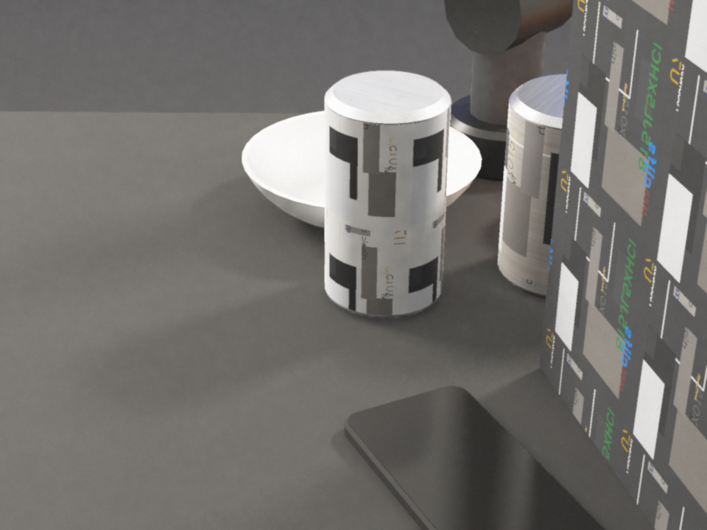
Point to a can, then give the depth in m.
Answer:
(385, 192), 0.692 m

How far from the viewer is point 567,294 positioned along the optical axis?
646 mm

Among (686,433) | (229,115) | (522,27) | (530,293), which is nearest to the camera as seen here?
(686,433)

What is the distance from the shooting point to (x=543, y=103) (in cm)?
71.8

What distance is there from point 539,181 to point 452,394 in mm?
134

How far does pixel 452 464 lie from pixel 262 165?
303mm

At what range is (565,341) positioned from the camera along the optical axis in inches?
25.83

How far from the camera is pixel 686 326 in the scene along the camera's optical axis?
1.748 feet

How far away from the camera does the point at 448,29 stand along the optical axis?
124.94 inches

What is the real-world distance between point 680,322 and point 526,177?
20.4 cm

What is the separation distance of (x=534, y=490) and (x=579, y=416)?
0.069m

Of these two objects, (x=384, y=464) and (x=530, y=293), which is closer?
(x=384, y=464)

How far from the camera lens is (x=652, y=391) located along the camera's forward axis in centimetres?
56.9

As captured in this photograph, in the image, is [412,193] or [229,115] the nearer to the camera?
[412,193]

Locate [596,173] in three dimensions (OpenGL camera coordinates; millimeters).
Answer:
(108, 41, -597)

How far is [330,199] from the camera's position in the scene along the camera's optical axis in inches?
28.15

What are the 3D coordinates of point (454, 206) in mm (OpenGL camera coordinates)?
(65, 37, -854)

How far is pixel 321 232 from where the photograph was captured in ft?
2.695
